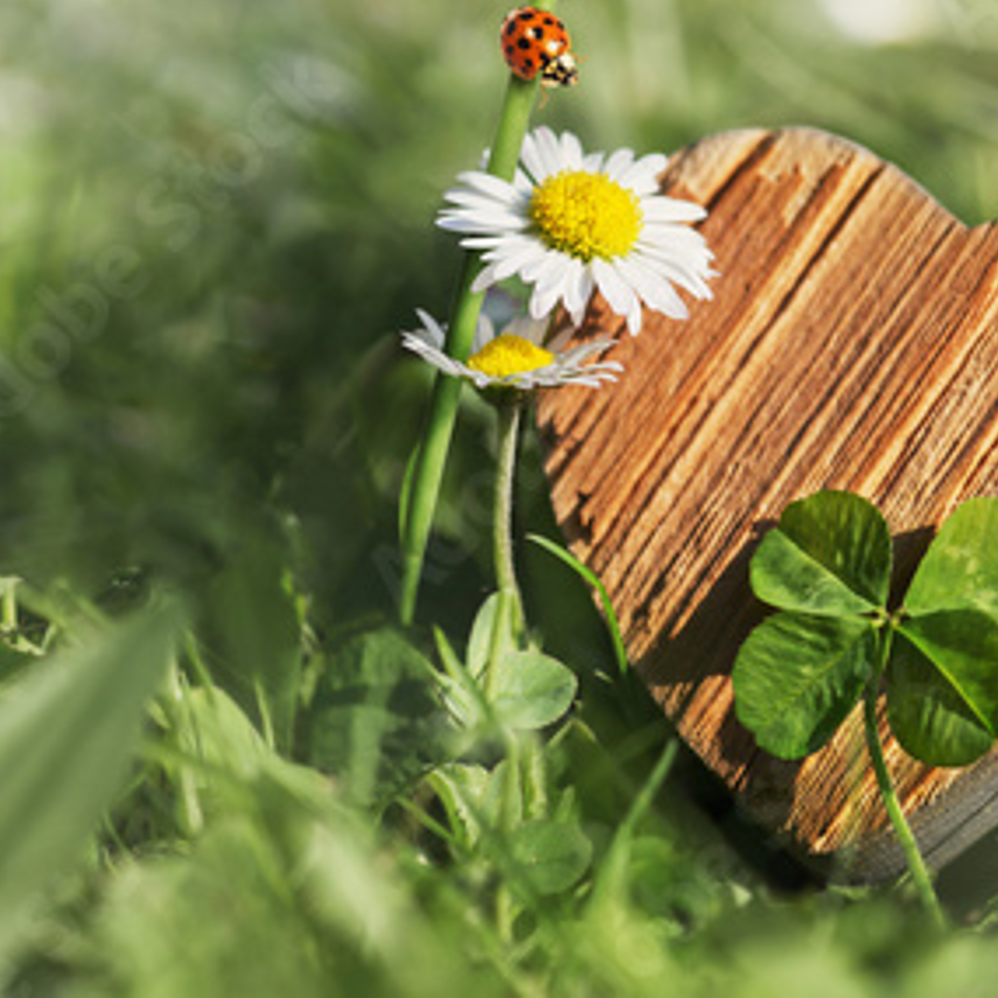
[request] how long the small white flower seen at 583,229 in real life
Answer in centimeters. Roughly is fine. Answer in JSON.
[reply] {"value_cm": 2}
